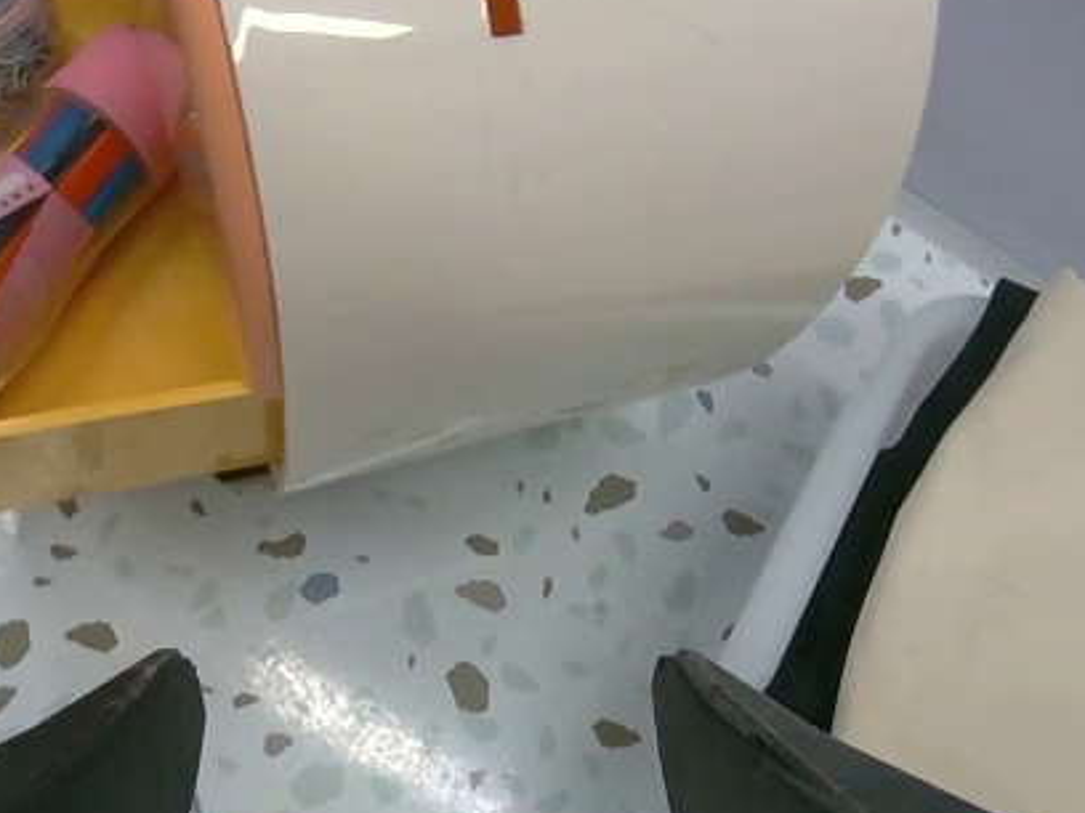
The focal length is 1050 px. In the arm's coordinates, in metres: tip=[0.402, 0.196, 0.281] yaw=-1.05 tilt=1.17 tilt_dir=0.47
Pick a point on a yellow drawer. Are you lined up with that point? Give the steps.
Yellow drawer: at (89, 413)
Where the gripper would land, going straight down: (340, 796)
Offset right in the picture ≈ -0.069 m
Offset up in the picture ≈ 0.075 m
Picture right, in the arm's axes = (cos(yaw), sin(yaw)) = (cos(-1.05), sin(-1.05)) = (0.498, -0.867)
Picture up, in the arm's axes = (-sin(yaw), cos(yaw)) = (0.867, 0.498)
Move = offset right × picture right + offset up × picture up = -0.069 × (0.498, -0.867) + 0.075 × (0.867, 0.498) = (0.031, 0.097) m
Goal = tip + move = (0.402, 0.196) + (0.031, 0.097) = (0.433, 0.293) m
Distance to move = √(0.031² + 0.097²) = 0.102 m
Lined up (within 0.02 m)? 0.102 ≥ 0.02, so no
